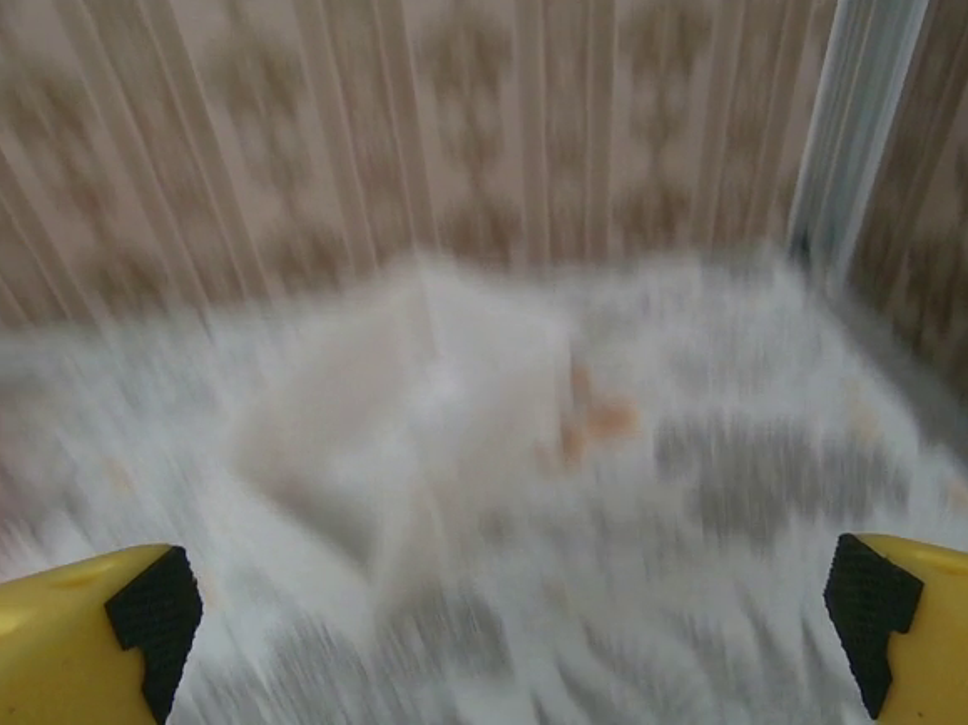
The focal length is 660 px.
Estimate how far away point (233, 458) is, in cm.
31.8
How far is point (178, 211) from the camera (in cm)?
47.9
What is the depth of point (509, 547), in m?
0.327
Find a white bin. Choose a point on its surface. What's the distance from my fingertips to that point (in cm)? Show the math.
Where the fingertips would meet: at (513, 572), depth: about 9.3 cm
White bin: at (423, 400), depth: about 41.4 cm
Forward = object depth - fingertip depth = 41.4 - 9.3 = 32.1 cm
Right of the fingertips: about -5.2 cm
Down from the fingertips: about 1.3 cm
Straight-line distance = sqrt(forward^2 + right^2 + down^2) = sqrt(32.1^2 + (-5.2)^2 + 1.3^2) = 32.5 cm
